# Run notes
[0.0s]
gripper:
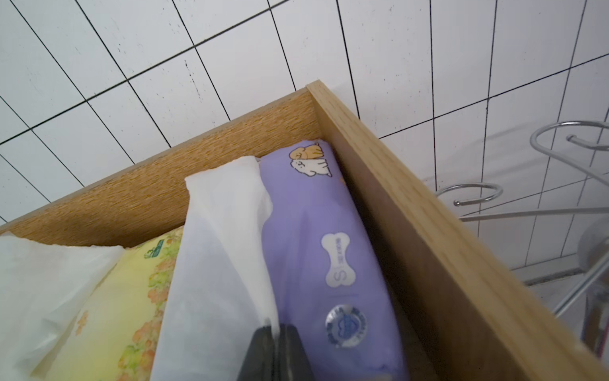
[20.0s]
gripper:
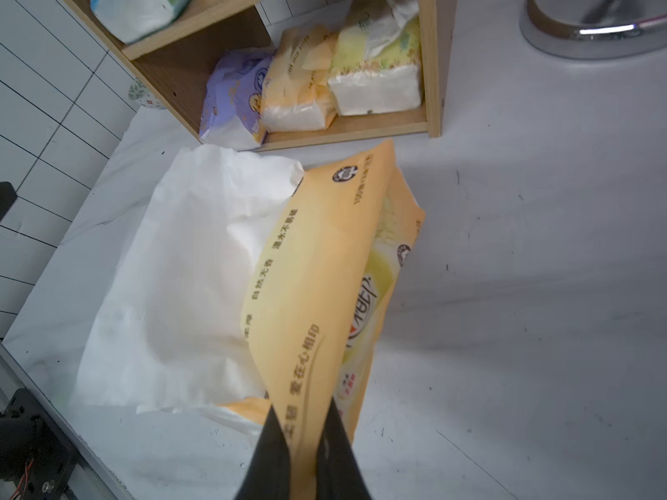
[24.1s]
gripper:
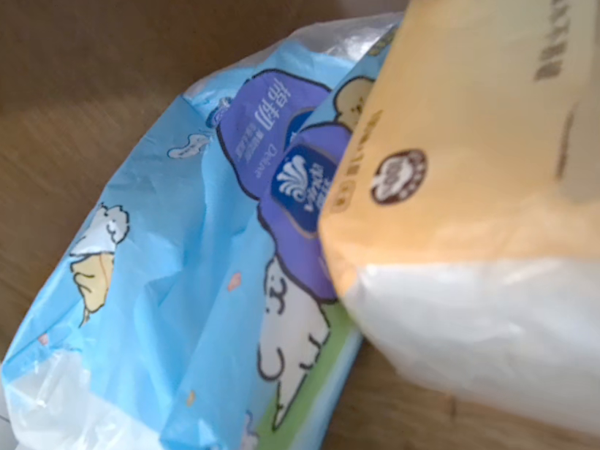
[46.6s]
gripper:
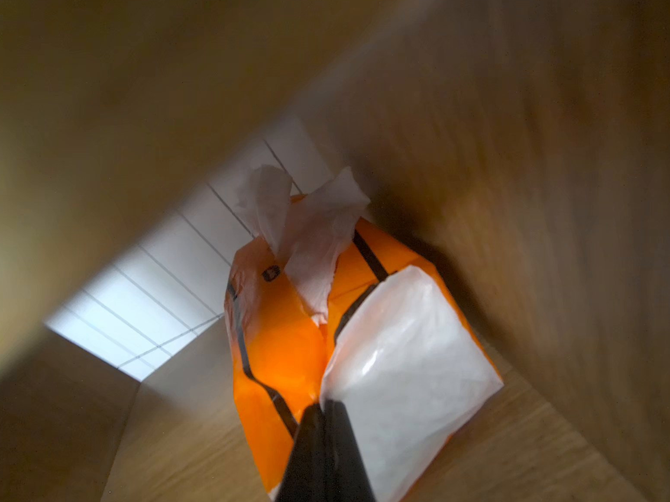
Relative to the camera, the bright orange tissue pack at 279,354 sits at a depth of 0.12m.
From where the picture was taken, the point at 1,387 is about 0.21m away.
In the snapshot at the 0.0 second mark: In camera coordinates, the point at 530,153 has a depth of 0.37m.
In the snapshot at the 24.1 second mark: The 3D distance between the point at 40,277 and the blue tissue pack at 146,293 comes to 0.08m.
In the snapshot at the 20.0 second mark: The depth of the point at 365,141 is 0.35m.
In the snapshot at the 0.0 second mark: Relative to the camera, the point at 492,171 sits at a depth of 0.38m.
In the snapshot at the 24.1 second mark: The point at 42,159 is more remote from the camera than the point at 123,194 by 0.04m.
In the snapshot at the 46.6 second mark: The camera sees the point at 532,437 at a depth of 0.12m.
